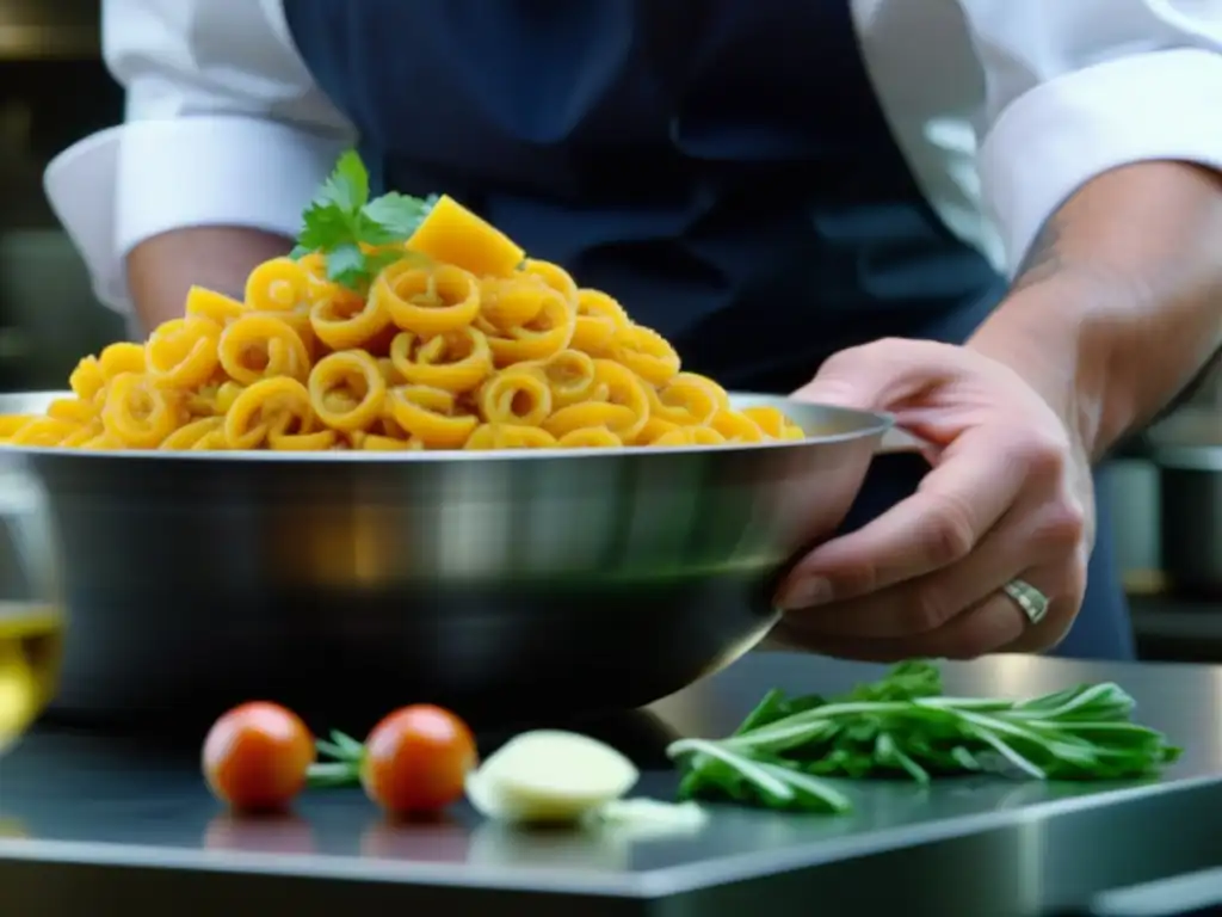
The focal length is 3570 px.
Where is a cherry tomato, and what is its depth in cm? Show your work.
Pixel: (418, 761)
Edge pixels: (369, 798), (466, 724)
Span in pixels = sqrt((466 - 369)^2 + (798 - 724)^2) = 122 px
Real span ≈ 3.0 cm
Distance from the camera = focal length * real span / span in pixels = 3570 * 3.0 / 122 = 87.8 cm
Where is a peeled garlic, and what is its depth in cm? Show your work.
Pixel: (549, 777)
Edge pixels: (467, 788), (635, 768)
Span in pixels = sqrt((635 - 467)^2 + (788 - 768)^2) = 169 px
Real span ≈ 4.1 cm
Distance from the camera = focal length * real span / span in pixels = 3570 * 4.1 / 169 = 86.6 cm
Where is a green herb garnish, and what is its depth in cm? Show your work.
Pixel: (917, 743)
Edge pixels: (667, 754), (1162, 734)
Span in pixels = sqrt((1162 - 667)^2 + (754 - 734)^2) = 495 px
Real span ≈ 12.9 cm
Distance from the camera = focal length * real span / span in pixels = 3570 * 12.9 / 495 = 93.0 cm
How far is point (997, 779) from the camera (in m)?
0.93
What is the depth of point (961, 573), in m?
1.06
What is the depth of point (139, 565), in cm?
92.0
